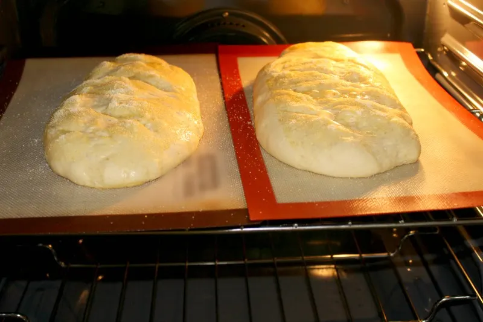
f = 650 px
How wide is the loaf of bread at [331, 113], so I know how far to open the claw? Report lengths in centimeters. roughly 16.6 cm
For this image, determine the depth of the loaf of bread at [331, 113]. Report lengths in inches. 33.5 in, roughly.
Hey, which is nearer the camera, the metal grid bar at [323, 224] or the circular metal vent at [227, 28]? The nearer one is the metal grid bar.
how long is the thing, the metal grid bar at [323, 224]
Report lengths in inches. My estimate is 21.2 in.
